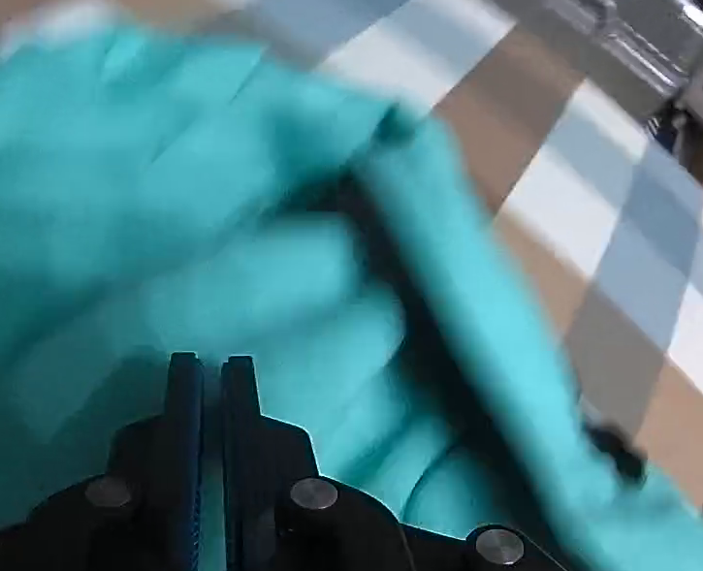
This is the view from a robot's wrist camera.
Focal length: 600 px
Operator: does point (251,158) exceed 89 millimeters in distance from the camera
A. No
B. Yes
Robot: B
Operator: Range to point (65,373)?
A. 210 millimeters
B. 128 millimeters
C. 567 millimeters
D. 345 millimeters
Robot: B
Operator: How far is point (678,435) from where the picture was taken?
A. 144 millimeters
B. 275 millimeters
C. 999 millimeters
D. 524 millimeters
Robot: B
